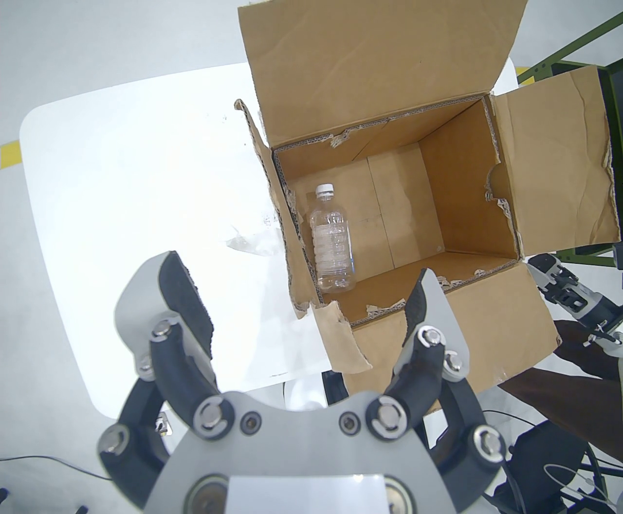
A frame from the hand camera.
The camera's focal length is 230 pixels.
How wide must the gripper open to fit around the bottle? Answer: About 6.1 centimetres.
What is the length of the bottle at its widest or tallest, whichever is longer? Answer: About 18.2 centimetres.
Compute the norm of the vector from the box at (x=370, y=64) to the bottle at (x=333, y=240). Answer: About 23.4 centimetres.
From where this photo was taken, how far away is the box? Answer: About 21.5 centimetres.
